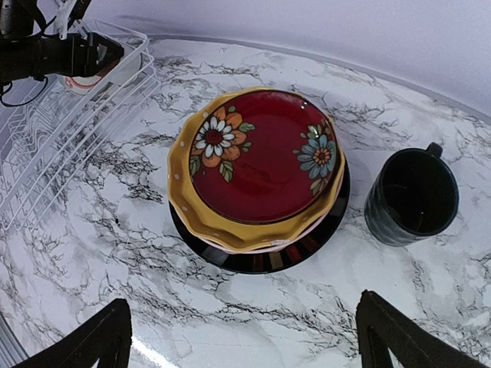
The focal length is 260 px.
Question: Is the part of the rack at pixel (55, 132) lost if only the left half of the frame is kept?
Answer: no

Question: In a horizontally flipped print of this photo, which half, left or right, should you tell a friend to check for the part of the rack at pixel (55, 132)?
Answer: right

